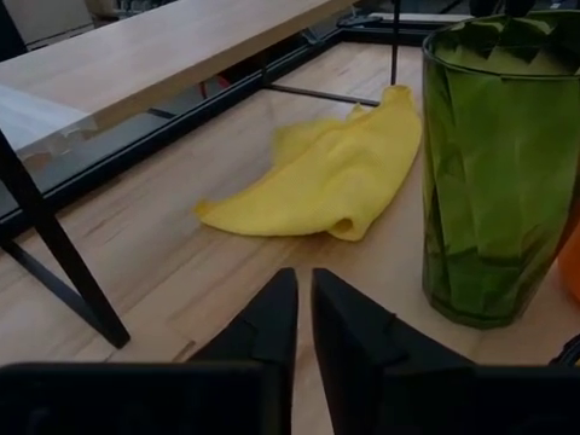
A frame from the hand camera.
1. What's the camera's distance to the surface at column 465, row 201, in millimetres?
188 mm
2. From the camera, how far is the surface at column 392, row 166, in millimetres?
355 mm
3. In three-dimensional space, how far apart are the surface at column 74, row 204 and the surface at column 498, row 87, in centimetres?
40 cm
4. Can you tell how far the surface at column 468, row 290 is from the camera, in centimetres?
22 cm
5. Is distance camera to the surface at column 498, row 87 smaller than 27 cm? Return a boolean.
true
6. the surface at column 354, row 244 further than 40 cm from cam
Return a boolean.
false
